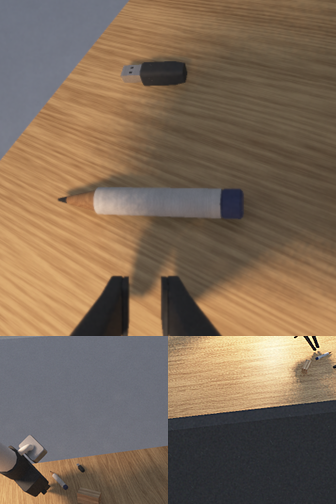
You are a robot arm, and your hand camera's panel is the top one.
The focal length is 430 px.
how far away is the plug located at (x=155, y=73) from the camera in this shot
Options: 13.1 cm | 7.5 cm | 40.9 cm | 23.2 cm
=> 23.2 cm
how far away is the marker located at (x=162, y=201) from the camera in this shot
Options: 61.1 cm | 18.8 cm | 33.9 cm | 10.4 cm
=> 18.8 cm
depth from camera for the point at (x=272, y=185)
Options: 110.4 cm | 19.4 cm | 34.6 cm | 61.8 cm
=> 19.4 cm
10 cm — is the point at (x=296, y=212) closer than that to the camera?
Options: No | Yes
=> No
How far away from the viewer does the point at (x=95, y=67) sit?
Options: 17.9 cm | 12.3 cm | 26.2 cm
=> 26.2 cm
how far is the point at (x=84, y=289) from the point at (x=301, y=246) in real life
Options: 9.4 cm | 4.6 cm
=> 9.4 cm
